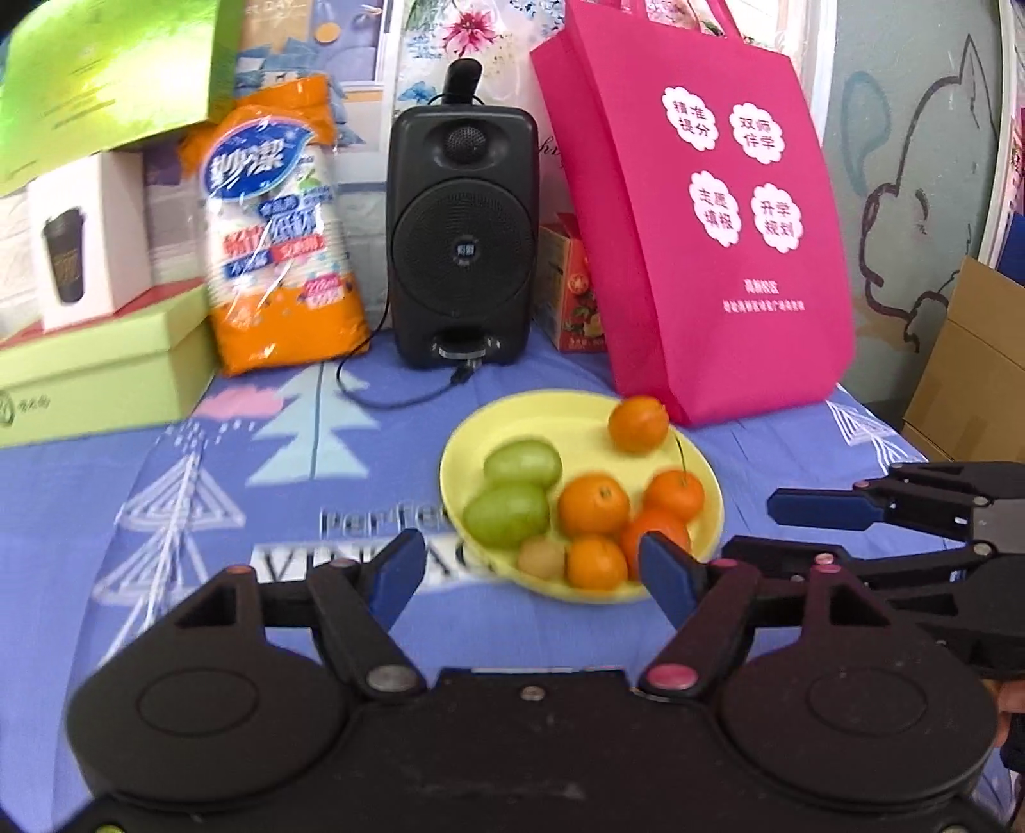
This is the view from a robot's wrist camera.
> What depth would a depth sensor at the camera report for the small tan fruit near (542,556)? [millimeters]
245
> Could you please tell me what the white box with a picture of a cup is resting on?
The white box is resting on a light green box with a red top.
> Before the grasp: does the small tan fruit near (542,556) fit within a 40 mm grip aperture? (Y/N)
Y
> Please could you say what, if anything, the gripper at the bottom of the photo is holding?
The gripper's jaws are open and it does not appear to be holding anything.
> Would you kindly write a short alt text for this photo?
A robot gripper faces a cluttered table with a plate of fruit, a black speaker and a bright pink bag.
